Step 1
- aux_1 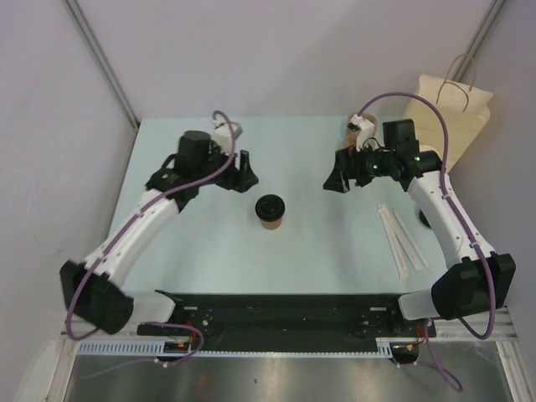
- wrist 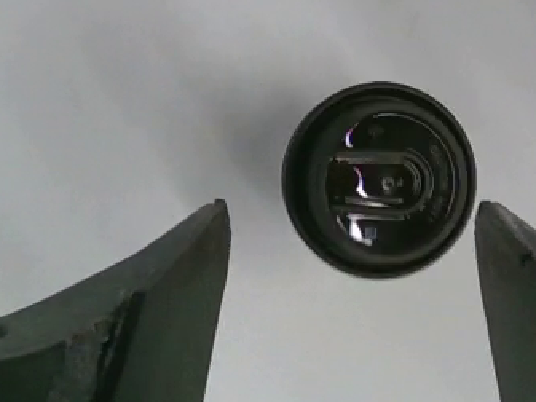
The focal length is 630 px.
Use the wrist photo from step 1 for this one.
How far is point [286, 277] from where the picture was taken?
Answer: around 374 mm
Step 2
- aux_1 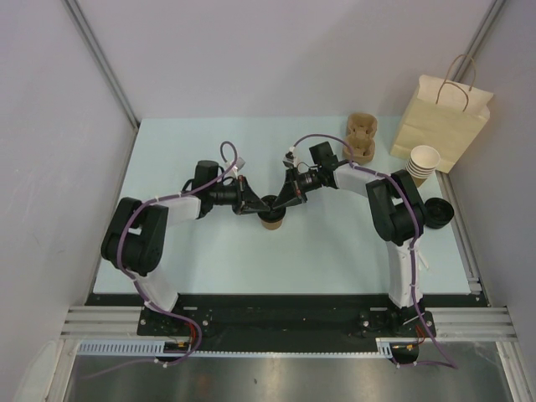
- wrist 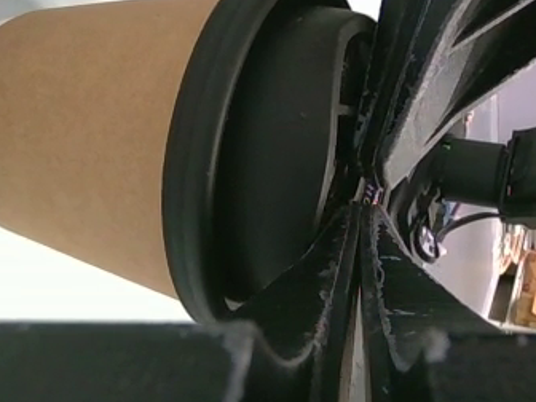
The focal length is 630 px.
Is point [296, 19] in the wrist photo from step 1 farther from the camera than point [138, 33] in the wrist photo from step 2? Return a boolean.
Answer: true
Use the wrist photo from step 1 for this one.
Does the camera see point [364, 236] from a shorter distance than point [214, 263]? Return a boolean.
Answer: false
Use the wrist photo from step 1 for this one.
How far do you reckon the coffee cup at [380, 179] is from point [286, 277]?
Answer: around 123 mm
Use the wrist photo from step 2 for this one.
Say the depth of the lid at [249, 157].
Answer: around 119 mm
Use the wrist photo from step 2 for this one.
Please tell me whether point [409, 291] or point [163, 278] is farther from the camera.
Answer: point [163, 278]
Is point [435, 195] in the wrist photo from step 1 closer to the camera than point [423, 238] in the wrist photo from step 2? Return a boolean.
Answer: true
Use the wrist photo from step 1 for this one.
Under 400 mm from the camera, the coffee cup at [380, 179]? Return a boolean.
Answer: true
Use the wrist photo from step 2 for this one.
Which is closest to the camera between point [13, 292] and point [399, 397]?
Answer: point [399, 397]
